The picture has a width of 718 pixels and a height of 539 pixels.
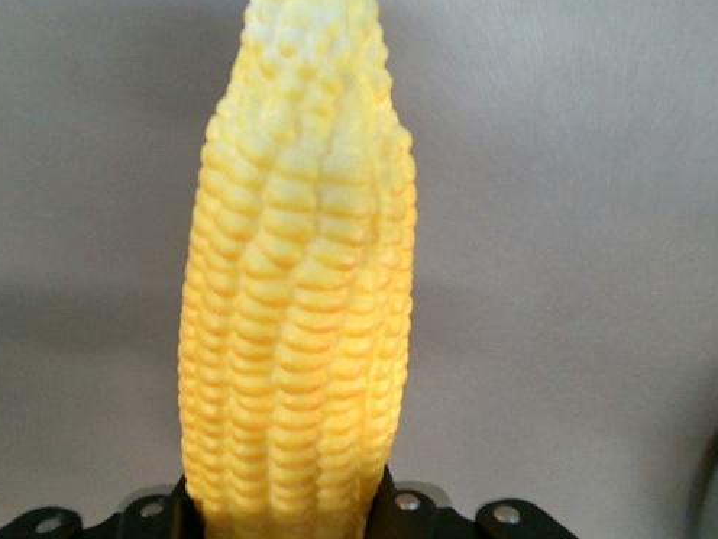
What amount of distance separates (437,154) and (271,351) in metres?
0.112

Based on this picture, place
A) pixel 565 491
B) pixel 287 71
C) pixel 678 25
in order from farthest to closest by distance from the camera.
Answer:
pixel 565 491 > pixel 678 25 > pixel 287 71

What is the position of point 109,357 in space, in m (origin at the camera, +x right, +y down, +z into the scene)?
(-0.100, 0.035, 0.220)

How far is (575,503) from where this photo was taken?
244 millimetres

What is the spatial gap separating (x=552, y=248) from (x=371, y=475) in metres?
0.117

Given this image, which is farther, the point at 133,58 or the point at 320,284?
the point at 133,58

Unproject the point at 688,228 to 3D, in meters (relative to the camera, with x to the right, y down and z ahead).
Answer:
(0.114, -0.014, 0.198)

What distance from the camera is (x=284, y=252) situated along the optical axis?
0.093m

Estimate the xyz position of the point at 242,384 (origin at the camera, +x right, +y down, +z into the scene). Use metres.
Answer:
(-0.021, 0.021, 0.102)

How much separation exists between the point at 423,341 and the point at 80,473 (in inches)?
6.37

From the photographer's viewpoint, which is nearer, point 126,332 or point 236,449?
point 236,449

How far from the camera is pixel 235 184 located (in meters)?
0.091

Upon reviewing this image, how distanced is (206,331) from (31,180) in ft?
0.439

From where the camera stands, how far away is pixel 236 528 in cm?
11.5

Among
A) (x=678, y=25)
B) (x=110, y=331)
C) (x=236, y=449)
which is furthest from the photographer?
(x=110, y=331)

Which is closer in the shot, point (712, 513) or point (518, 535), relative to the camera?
point (518, 535)

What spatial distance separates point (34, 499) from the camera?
0.812ft

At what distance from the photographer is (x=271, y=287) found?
9.5 cm

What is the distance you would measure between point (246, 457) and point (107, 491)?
6.92 inches

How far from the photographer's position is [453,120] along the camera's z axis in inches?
7.25

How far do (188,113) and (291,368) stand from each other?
11.8 centimetres

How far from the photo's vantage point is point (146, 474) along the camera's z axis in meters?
0.241

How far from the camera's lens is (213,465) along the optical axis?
11.1 centimetres
